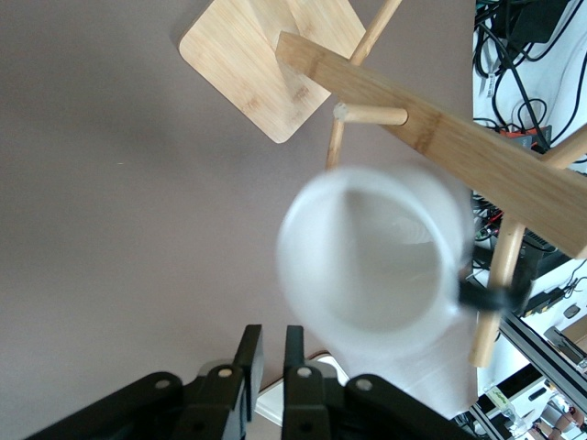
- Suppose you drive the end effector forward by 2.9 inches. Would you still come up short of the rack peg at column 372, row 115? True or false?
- false
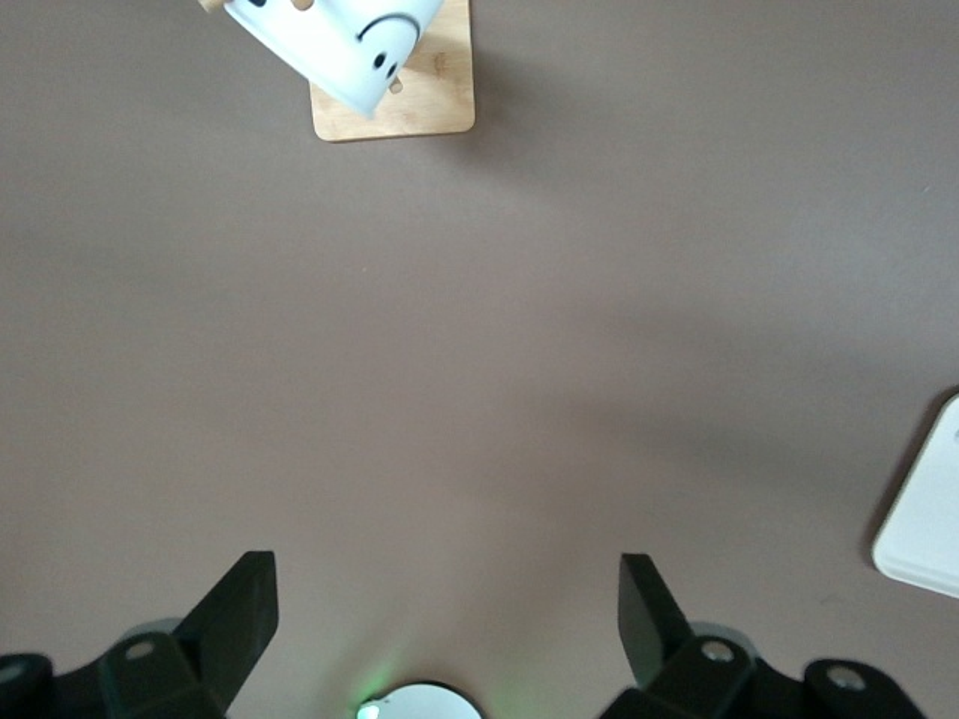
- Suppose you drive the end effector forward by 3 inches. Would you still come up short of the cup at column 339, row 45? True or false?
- true
